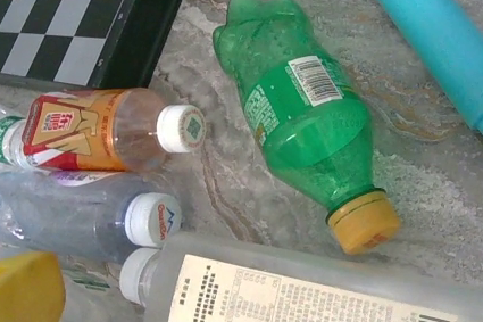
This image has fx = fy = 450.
Would cropping away the right half of the photo leave the teal pen-like tube in it?
No
Taking error as where the robot ended minus where it should be, in image x increasing rightward: if it should be at the white cap @ (150,220) but ended at the yellow cap @ (364,223), is the error negative or positive?
Positive
Suppose the image were accidentally flipped left-to-right. On which side of centre would the teal pen-like tube then be, right or left?
Left
If the yellow cap @ (364,223) were pushed sideways toward the image's middle, would it go left or right?
Left
Would the centre of the photo get closer to the white cap @ (150,220) if the white cap @ (150,220) were nudged slightly rightward?
Yes
Once the picture is rotated 180 degrees, which would have the larger top-origin y pixel value, the white cap @ (150,220) or the teal pen-like tube?
The teal pen-like tube
